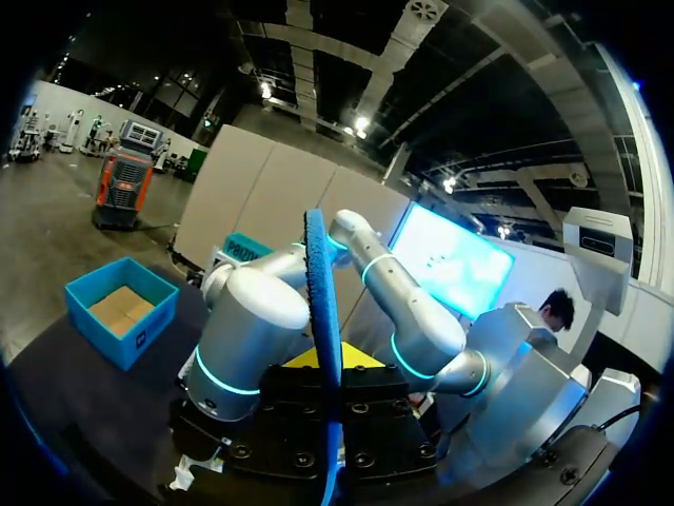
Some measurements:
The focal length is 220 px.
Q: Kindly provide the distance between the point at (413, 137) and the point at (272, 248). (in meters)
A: Approximately 4.98 meters
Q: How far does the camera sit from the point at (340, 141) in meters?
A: Approximately 6.60 meters
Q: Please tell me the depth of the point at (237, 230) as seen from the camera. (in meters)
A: Approximately 2.34 meters
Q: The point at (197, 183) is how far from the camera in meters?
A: Approximately 2.25 meters
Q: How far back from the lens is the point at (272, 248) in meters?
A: Approximately 2.33 meters
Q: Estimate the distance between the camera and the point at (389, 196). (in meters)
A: Approximately 2.09 meters
